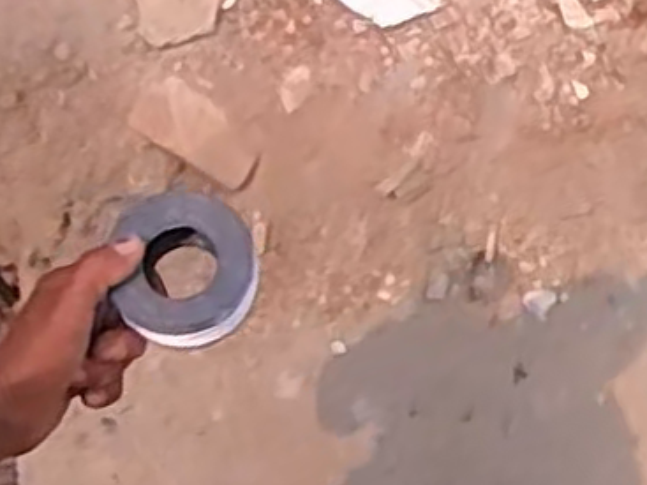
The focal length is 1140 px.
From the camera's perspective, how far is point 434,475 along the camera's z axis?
5.760ft

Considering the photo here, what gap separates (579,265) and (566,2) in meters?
0.43

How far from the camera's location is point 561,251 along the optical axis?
6.145 feet

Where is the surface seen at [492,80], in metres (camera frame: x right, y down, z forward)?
(0.263, -0.252, 1.767)

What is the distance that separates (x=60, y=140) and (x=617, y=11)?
3.012ft

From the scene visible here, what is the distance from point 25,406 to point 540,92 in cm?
130.2

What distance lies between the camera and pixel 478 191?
1841 millimetres

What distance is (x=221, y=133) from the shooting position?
181.0cm

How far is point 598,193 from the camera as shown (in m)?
1.85

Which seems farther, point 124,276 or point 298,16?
point 298,16

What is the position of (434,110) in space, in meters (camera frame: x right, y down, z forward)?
(0.174, -0.207, 1.783)

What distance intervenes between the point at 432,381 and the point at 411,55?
511 mm

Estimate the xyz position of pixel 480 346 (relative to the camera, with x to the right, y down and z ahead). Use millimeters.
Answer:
(249, 165, 1799)

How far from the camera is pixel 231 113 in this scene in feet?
5.90

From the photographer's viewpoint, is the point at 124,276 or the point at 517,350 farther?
the point at 517,350

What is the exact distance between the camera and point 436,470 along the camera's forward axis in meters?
1.76

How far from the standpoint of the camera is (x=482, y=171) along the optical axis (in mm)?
1830

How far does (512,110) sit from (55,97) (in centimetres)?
71.9

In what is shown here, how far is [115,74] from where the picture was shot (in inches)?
70.91

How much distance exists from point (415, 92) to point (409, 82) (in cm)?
1.8
